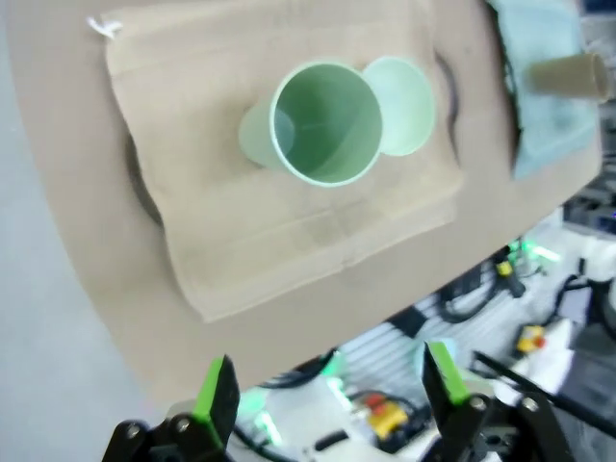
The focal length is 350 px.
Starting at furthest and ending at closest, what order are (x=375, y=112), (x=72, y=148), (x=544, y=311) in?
(x=544, y=311), (x=72, y=148), (x=375, y=112)

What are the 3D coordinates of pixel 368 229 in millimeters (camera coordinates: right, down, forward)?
(74, -8, 417)

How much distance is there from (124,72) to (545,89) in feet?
2.12

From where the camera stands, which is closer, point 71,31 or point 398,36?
point 71,31

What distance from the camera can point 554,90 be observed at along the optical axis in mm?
467

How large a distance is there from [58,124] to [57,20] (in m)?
0.12

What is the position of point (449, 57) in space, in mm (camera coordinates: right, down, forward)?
(216, -269, 448)

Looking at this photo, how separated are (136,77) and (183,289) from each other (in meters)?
0.22

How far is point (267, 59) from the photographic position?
0.35 meters

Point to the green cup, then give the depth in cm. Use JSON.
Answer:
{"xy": [326, 124], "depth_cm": 31.2}

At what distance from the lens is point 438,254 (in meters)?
0.52

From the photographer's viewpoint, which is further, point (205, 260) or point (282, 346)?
point (282, 346)

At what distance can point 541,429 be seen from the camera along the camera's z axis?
0.07 m

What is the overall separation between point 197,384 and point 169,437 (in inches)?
14.26

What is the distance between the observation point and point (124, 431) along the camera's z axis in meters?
0.08

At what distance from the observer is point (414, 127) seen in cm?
40.4

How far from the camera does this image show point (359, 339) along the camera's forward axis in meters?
0.68

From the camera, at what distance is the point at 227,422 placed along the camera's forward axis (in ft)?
0.36
